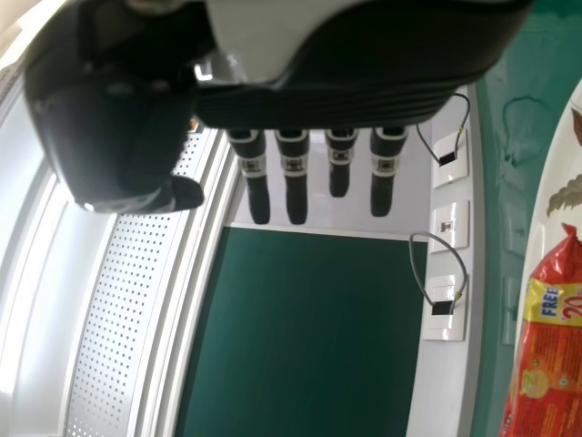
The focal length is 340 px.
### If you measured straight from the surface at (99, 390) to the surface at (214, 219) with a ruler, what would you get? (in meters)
0.629

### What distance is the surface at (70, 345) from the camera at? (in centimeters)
87.3

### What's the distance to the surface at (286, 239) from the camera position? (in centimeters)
86.6

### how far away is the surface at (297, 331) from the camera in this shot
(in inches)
29.6

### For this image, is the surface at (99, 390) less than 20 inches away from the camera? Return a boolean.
false

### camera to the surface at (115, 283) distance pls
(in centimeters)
93.8

